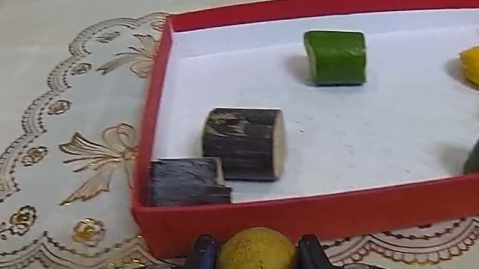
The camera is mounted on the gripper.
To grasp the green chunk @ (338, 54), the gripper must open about 3.4 cm.
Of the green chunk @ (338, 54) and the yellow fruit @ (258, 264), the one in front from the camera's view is the yellow fruit.
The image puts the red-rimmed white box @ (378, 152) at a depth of 23.9 cm.
